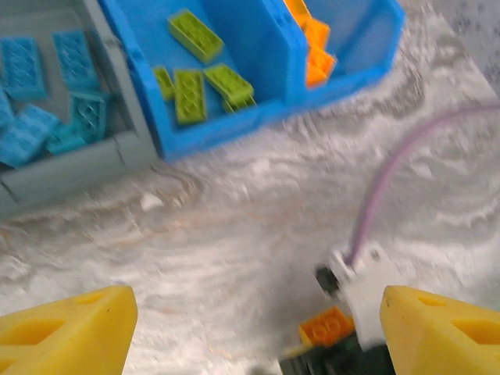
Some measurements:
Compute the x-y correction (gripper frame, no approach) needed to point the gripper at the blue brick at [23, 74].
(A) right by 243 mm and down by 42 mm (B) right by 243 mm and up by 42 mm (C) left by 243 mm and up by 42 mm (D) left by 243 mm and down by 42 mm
(C)

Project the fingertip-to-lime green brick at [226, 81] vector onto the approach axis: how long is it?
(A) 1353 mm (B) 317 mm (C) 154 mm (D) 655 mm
(B)

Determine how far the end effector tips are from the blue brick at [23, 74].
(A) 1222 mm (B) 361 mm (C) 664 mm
(B)

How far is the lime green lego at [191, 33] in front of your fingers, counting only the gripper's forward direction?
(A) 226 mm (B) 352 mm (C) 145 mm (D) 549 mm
(B)

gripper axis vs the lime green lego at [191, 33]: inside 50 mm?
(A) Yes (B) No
(B)

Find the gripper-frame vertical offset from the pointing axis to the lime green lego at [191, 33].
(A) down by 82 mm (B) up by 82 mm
(B)

